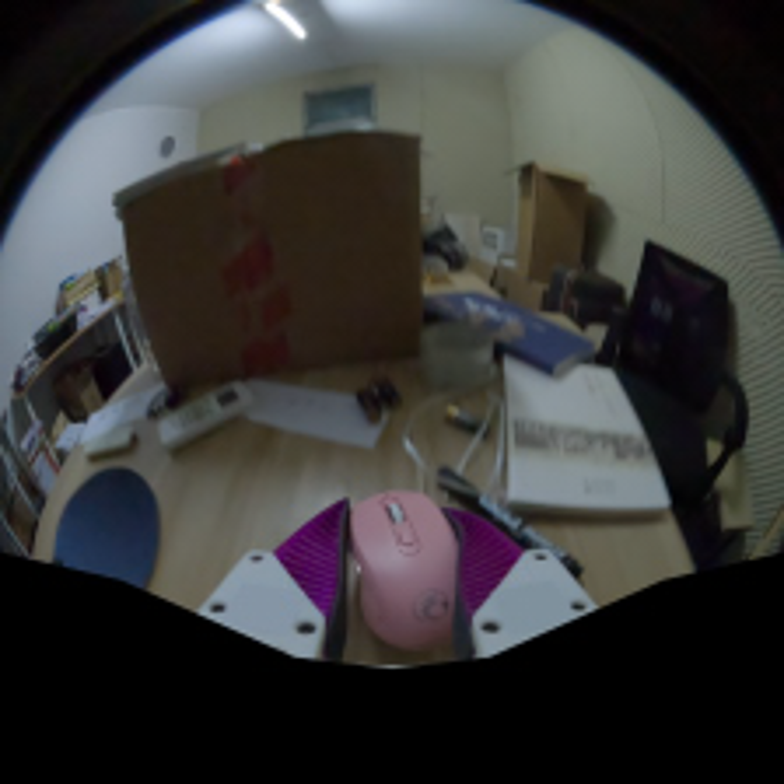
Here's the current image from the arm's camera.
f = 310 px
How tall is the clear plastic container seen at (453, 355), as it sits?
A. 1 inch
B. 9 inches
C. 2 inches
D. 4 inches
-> C. 2 inches
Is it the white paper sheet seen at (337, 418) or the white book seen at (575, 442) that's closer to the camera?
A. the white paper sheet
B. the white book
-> B. the white book
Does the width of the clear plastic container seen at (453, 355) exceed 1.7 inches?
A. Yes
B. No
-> A. Yes
